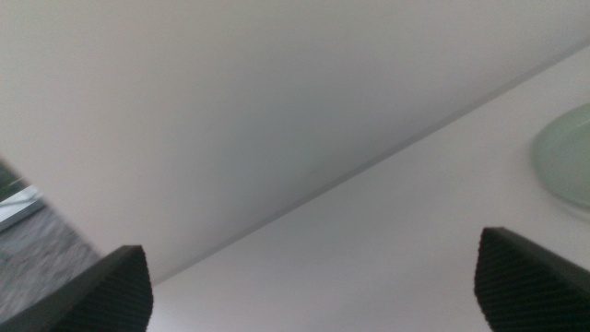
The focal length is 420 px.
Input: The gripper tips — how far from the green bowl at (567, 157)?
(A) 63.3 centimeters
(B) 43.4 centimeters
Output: (B)
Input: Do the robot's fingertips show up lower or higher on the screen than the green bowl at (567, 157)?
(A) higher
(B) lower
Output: (B)
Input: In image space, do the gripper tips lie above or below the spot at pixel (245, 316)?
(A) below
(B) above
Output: (B)
